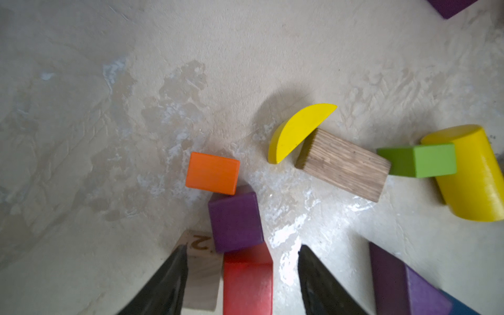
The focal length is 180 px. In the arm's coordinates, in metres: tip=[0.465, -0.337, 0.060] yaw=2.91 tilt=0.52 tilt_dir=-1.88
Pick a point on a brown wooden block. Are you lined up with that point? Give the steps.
Brown wooden block: at (344, 165)
Spot straight below the gripper: (243, 249)
Error right in the picture ≈ 0.069 m
Error up in the picture ≈ 0.044 m
Picture right, in the arm's axes = (cos(yaw), sin(yaw)) = (cos(2.91), sin(2.91)) = (-0.973, 0.230)
Picture up, in the arm's axes = (-sin(yaw), cos(yaw)) = (-0.230, -0.973)
Move = error right × picture right + error up × picture up = 0.069 × (-0.973, 0.230) + 0.044 × (-0.230, -0.973) = (-0.077, -0.027) m
Target = tip + move = (0.465, -0.337) + (-0.077, -0.027) = (0.388, -0.364) m
Length of the move = √((-0.077)² + (-0.027)²) = 0.082 m
Lined up (within 0.02 m)? 0.082 ≥ 0.02, so no
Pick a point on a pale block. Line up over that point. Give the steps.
Pale block: at (200, 261)
Spot straight below the gripper: (243, 249)
Error right in the picture ≈ -0.024 m
Error up in the picture ≈ -0.005 m
Picture right, in the arm's axes = (cos(yaw), sin(yaw)) = (cos(2.91), sin(2.91)) = (-0.973, 0.230)
Picture up, in the arm's axes = (-sin(yaw), cos(yaw)) = (-0.230, -0.973)
Move = error right × picture right + error up × picture up = -0.024 × (-0.973, 0.230) + (-0.005) × (-0.230, -0.973) = (0.025, -0.001) m
Target = tip + move = (0.465, -0.337) + (0.025, -0.001) = (0.490, -0.338) m
Length of the move = √(0.025² + (-0.001)²) = 0.025 m
Lined up to begin with (within 0.02 m)? 0.025 ≥ 0.02, so no
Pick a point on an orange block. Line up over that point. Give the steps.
Orange block: at (212, 173)
Spot straight below the gripper: (243, 249)
Error right in the picture ≈ -0.017 m
Error up in the picture ≈ 0.040 m
Picture right, in the arm's axes = (cos(yaw), sin(yaw)) = (cos(2.91), sin(2.91)) = (-0.973, 0.230)
Picture up, in the arm's axes = (-sin(yaw), cos(yaw)) = (-0.230, -0.973)
Move = error right × picture right + error up × picture up = -0.017 × (-0.973, 0.230) + 0.040 × (-0.230, -0.973) = (0.007, -0.043) m
Target = tip + move = (0.465, -0.337) + (0.007, -0.043) = (0.472, -0.380) m
Length of the move = √(0.007² + (-0.043)²) = 0.044 m
Lined up to begin with (within 0.02 m)? 0.044 ≥ 0.02, so no
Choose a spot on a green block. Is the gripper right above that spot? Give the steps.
Green block: at (419, 161)
Spot straight below the gripper: (243, 249)
Error right in the picture ≈ 0.111 m
Error up in the picture ≈ 0.046 m
Picture right, in the arm's axes = (cos(yaw), sin(yaw)) = (cos(2.91), sin(2.91)) = (-0.973, 0.230)
Picture up, in the arm's axes = (-sin(yaw), cos(yaw)) = (-0.230, -0.973)
Move = error right × picture right + error up × picture up = 0.111 × (-0.973, 0.230) + 0.046 × (-0.230, -0.973) = (-0.119, -0.019) m
Target = tip + move = (0.465, -0.337) + (-0.119, -0.019) = (0.346, -0.356) m
Length of the move = √((-0.119)² + (-0.019)²) = 0.121 m
Lined up (within 0.02 m)? 0.121 ≥ 0.02, so no
